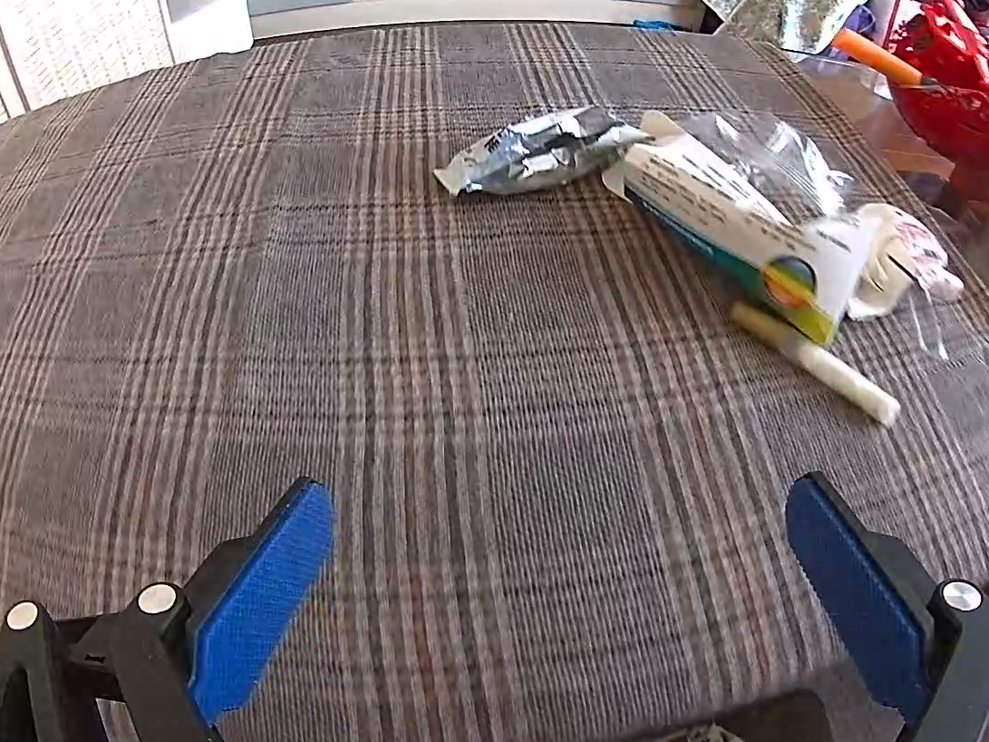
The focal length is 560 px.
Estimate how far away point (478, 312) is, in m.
0.264
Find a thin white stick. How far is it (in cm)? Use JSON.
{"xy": [812, 366], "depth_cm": 25.7}
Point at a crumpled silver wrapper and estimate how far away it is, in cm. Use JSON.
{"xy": [540, 157], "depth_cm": 30.7}
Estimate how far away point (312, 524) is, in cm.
10.1
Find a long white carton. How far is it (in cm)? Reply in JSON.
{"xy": [735, 229], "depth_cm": 25.6}
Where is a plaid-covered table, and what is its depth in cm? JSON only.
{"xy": [218, 284], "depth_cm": 25.6}
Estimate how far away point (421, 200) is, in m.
0.308
